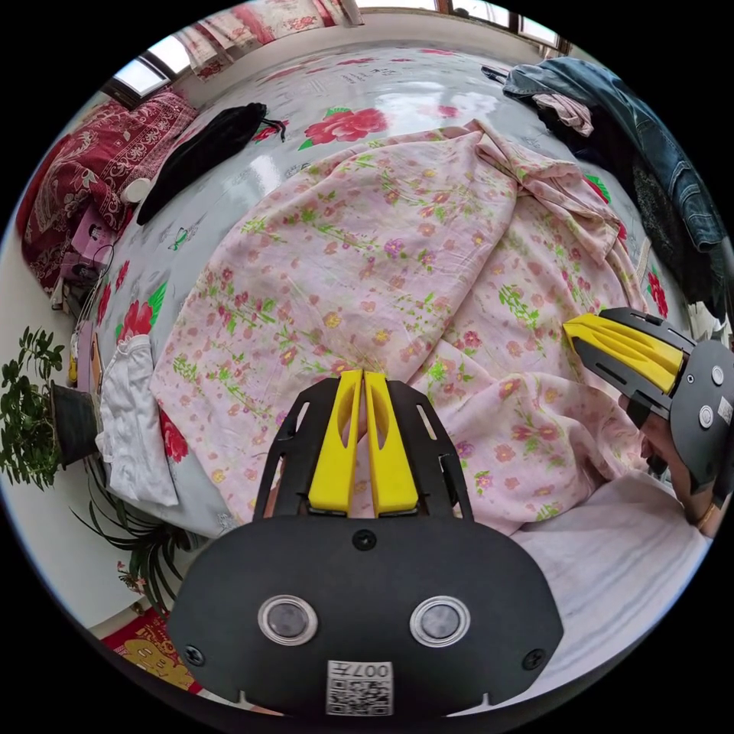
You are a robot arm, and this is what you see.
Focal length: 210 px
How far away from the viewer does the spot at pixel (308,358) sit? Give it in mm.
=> It's about 195 millimeters away.
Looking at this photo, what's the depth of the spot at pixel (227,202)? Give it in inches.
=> Depth: 9 inches.
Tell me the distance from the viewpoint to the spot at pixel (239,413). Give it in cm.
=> Roughly 21 centimeters from the viewpoint.
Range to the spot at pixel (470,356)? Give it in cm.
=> Around 17 centimeters.
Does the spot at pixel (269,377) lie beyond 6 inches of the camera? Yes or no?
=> Yes
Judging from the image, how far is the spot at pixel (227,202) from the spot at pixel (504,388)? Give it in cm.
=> It's about 45 centimeters.
